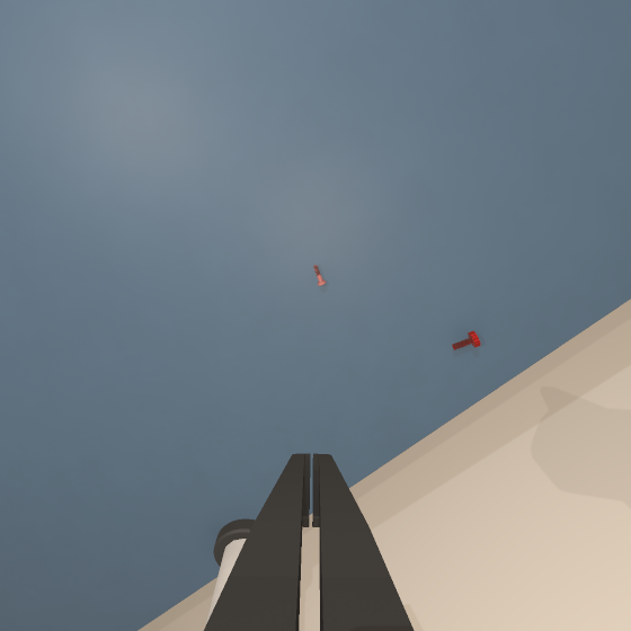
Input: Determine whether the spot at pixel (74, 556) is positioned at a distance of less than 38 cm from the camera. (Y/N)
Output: N
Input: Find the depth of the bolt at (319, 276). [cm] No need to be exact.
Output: About 44 cm.
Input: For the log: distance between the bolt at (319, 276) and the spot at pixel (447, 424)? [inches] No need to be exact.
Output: It comes to 24 in.
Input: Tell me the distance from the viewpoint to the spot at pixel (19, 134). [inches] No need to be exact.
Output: Roughly 16 in from the viewpoint.
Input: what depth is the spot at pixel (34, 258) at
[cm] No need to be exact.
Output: Maybe 44 cm.
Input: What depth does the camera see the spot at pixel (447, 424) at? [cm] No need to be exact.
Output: 88 cm, roughly.
